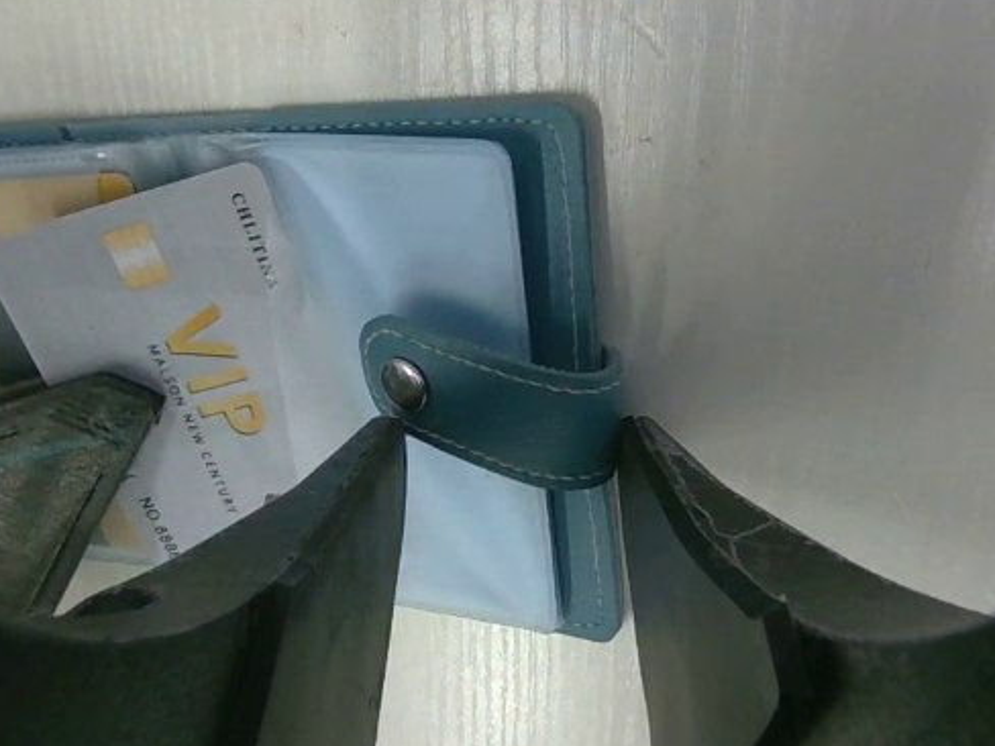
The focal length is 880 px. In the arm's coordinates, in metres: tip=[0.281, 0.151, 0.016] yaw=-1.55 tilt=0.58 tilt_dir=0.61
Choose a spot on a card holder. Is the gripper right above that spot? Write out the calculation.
Card holder: at (531, 127)
Going straight down, the gripper lands at: (508, 432)
Error right in the image ≈ 0.002 m
Error up in the image ≈ 0.050 m
Image right, in the arm's axes = (cos(yaw), sin(yaw)) = (cos(-1.55), sin(-1.55)) = (0.021, -1.000)
Image up, in the arm's axes = (-sin(yaw), cos(yaw)) = (1.000, 0.021)
Move = error right × image right + error up × image up = 0.002 × (0.021, -1.000) + 0.050 × (1.000, 0.021) = (0.050, -0.001) m
New position = tip + move = (0.281, 0.151) + (0.050, -0.001) = (0.331, 0.150) m
Distance to move = √(0.050² + (-0.001)²) = 0.050 m
Lined up (within 0.02 m)? 0.050 ≥ 0.02, so no
